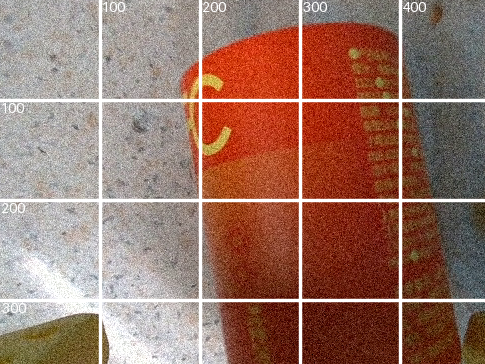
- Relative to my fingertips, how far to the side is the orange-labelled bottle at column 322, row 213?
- Right by 0.7 centimeters
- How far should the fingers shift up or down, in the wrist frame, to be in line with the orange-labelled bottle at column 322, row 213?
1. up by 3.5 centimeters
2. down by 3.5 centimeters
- 1.
